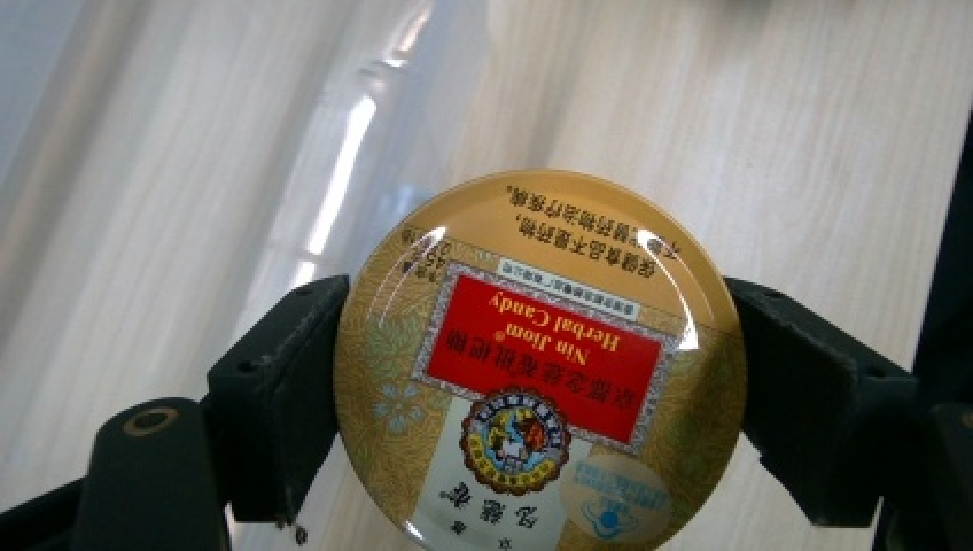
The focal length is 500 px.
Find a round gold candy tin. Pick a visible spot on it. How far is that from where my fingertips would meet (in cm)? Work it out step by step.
Where the fingertips would meet: at (529, 308), depth: about 11.4 cm
Round gold candy tin: at (542, 366), depth: about 8.0 cm
Ahead = object depth - fingertip depth = 8.0 - 11.4 = -3.4 cm
Right of the fingertips: about -0.1 cm
Down from the fingertips: about 0.7 cm
Distance = sqrt(ahead^2 + right^2 + down^2) = sqrt((-3.4)^2 + (-0.1)^2 + 0.7^2) = 3.5 cm
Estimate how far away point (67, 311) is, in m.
0.233
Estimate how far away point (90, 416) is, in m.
0.229
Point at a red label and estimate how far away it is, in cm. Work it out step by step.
Position in the image: (512, 340)
Opposite edges: (443, 323), (645, 393)
Apparent size = sqrt((645 - 443)^2 + (393 - 323)^2) = 214 px
True size: about 3.4 cm
Distance = focal length * true size / apparent size = 500 * 3.4 / 214 = 7.9 cm
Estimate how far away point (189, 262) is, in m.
0.235
